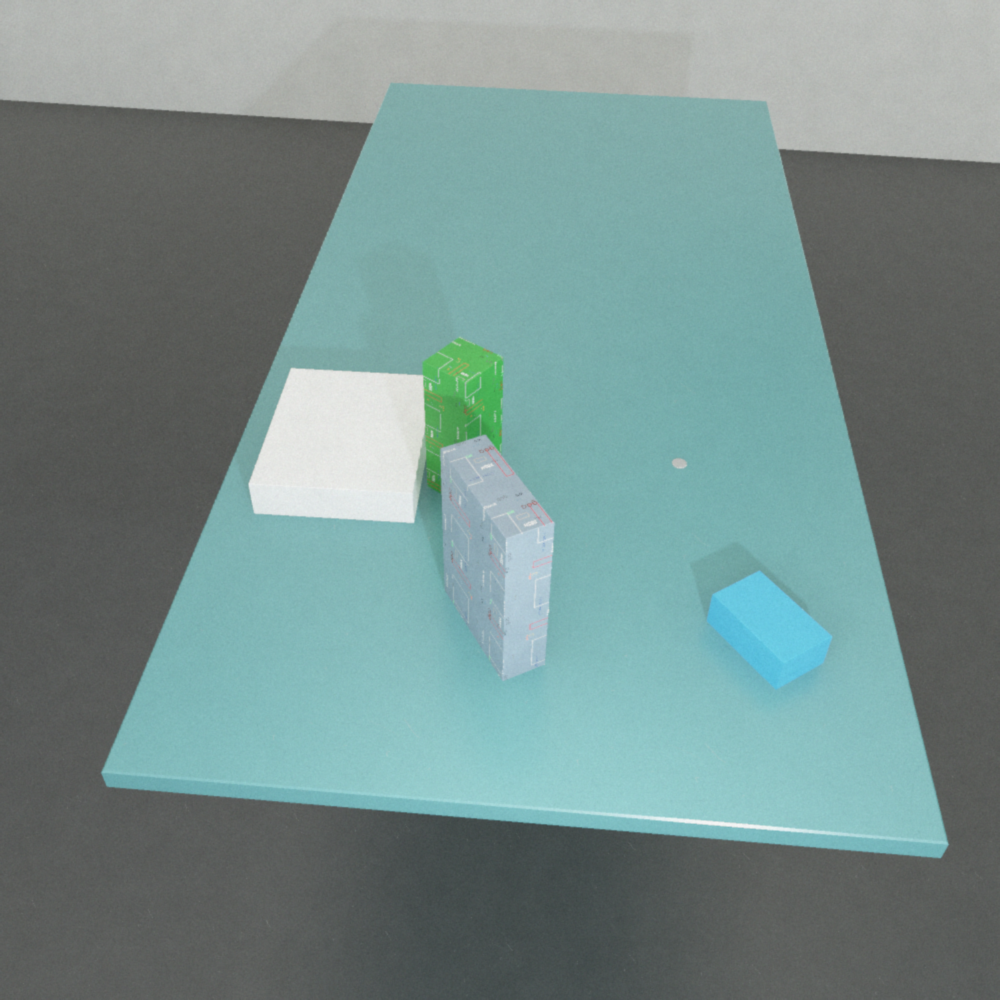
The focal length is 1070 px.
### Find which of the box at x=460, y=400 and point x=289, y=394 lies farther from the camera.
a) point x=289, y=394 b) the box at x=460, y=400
a)

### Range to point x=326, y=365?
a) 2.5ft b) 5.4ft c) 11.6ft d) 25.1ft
b)

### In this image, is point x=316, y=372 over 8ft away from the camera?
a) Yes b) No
b)

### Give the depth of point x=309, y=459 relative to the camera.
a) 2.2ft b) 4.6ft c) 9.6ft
b)

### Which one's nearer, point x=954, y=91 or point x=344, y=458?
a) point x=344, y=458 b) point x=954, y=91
a)

